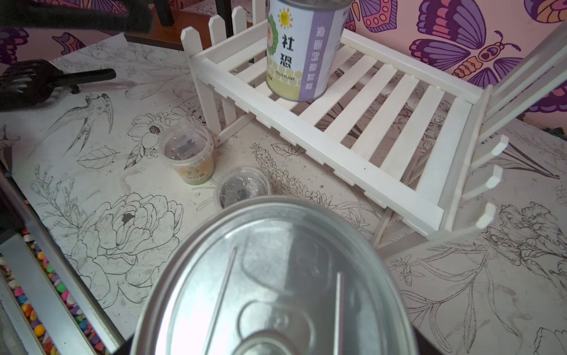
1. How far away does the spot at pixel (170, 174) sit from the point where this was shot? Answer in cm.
Approximately 31.7 cm.
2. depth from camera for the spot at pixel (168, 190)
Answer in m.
Roughly 0.303 m from the viewpoint.
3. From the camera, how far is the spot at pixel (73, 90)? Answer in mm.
About 387 mm from the camera.
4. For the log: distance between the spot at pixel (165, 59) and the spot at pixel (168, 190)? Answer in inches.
~13.2 in
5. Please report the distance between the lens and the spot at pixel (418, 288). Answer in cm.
Close to 25.5 cm.
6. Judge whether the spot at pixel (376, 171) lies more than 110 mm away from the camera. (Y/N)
Y
